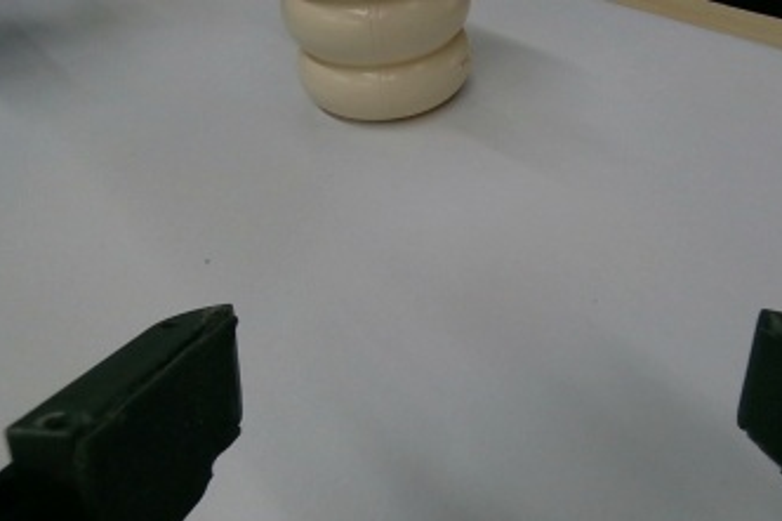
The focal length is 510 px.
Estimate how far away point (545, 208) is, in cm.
23.6
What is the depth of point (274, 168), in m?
0.270
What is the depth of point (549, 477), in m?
0.158
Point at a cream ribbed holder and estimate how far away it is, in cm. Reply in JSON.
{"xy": [385, 48], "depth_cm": 25.3}
